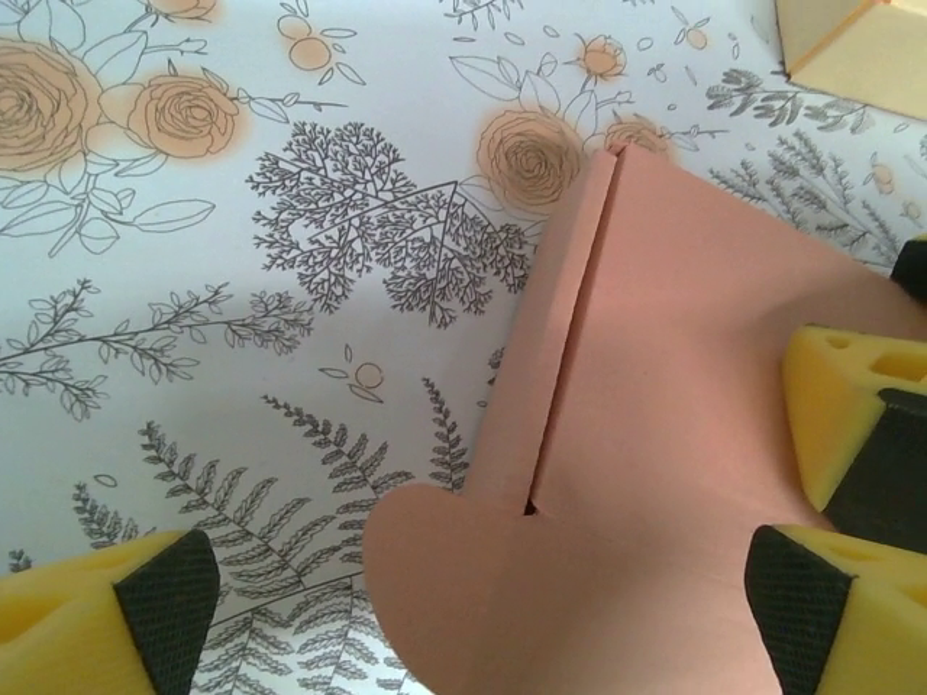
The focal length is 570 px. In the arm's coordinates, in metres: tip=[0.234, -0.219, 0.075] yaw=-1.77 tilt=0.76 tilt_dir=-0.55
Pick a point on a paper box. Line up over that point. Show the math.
Paper box: at (635, 423)
Where the gripper would land: (449, 545)
Gap right in the picture: about 0.043 m
Gap up in the picture: about 0.025 m
Picture right, in the arm's axes = (cos(yaw), sin(yaw)) = (cos(-1.77), sin(-1.77)) = (-0.198, -0.980)
Picture up, in the arm's axes = (-sin(yaw), cos(yaw)) = (0.980, -0.198)
Move = gap right * picture right + gap up * picture up = 0.043 * (-0.198, -0.980) + 0.025 * (0.980, -0.198) = (0.016, -0.047) m
Target = tip + move = (0.234, -0.219) + (0.016, -0.047) = (0.250, -0.266) m
Length of the move = sqrt(0.016^2 + (-0.047)^2) = 0.050 m
Already lined up (within 0.02 m)? 0.050 >= 0.02, so no
